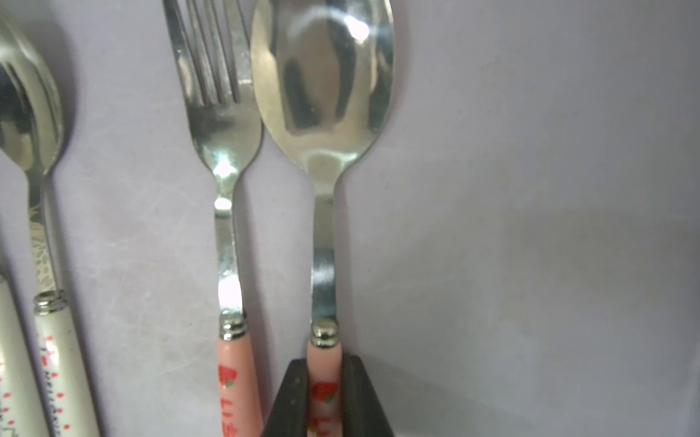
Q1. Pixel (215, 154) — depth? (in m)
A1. about 0.083 meters

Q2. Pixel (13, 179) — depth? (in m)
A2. about 0.092 meters

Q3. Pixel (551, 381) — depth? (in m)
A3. about 0.093 meters

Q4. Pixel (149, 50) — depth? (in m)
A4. about 0.079 meters

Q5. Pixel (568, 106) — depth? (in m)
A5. about 0.076 meters

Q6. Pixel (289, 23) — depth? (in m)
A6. about 0.072 meters

